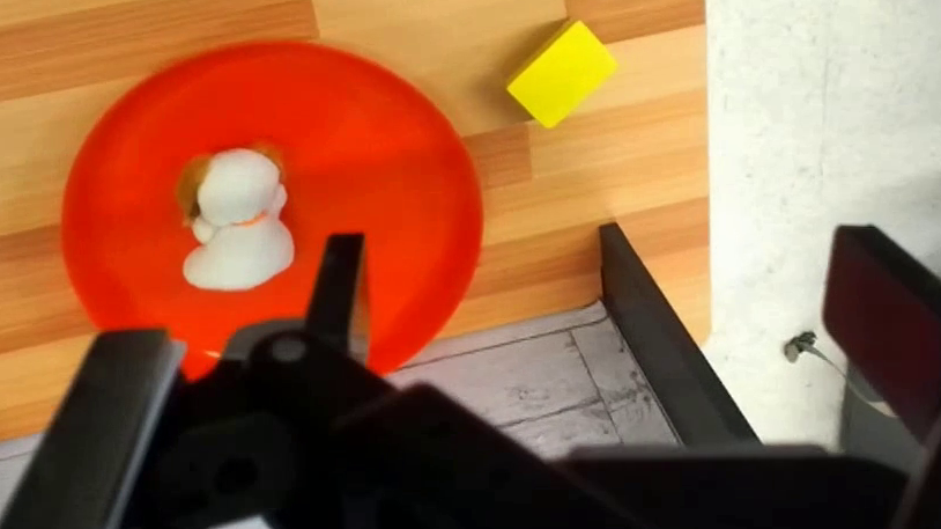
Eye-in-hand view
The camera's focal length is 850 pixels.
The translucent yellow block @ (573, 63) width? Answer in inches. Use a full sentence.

The physical width of the translucent yellow block @ (573, 63) comes out to 1.1 in.

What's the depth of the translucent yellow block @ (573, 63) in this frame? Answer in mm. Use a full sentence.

Looking through the camera, the translucent yellow block @ (573, 63) is about 364 mm away.

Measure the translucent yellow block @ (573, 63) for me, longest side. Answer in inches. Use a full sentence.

Measured end to end, the translucent yellow block @ (573, 63) is approximately 1.7 in.

